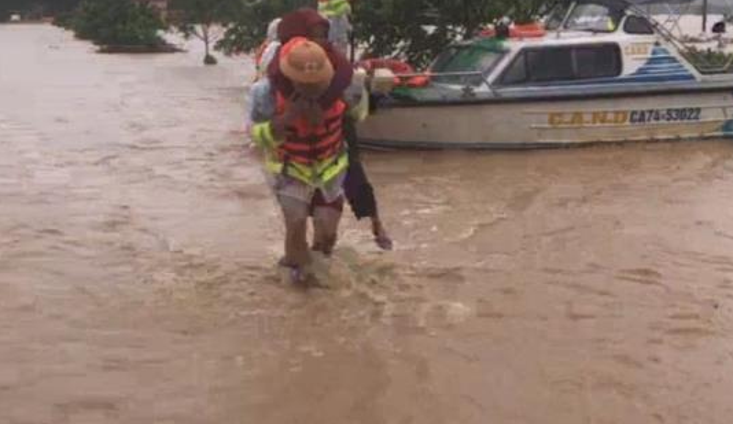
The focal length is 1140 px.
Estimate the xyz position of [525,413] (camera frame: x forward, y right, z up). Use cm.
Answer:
(441, 62, -78)

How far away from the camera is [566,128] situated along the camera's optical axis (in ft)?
38.3

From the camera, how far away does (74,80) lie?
21520 mm

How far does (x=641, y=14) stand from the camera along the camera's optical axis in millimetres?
12252

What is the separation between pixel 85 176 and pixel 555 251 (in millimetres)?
4871

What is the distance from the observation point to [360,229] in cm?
792

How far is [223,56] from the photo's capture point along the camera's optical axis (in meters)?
31.8

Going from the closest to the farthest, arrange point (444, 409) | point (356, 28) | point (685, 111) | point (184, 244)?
point (444, 409) < point (184, 244) < point (685, 111) < point (356, 28)

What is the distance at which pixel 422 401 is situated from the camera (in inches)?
178

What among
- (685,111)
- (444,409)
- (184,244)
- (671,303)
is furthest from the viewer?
(685,111)

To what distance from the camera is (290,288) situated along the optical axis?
20.3 feet

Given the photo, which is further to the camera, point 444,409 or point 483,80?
point 483,80

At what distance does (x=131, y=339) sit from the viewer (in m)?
5.33

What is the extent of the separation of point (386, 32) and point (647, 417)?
10.6 m

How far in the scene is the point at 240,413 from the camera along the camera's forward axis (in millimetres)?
4372

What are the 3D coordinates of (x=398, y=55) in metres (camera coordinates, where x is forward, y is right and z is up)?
(14.82, 0.42, 2.04)

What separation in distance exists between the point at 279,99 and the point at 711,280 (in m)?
2.84

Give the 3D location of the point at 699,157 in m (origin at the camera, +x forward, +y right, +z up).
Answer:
(11.54, 3.40, 0.56)

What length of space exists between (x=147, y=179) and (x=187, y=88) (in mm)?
10923

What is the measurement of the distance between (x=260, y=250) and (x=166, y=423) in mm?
3100

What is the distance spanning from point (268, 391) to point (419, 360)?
2.47 ft

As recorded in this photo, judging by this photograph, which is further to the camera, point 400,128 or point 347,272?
point 400,128

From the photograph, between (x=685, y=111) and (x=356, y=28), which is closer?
(x=685, y=111)
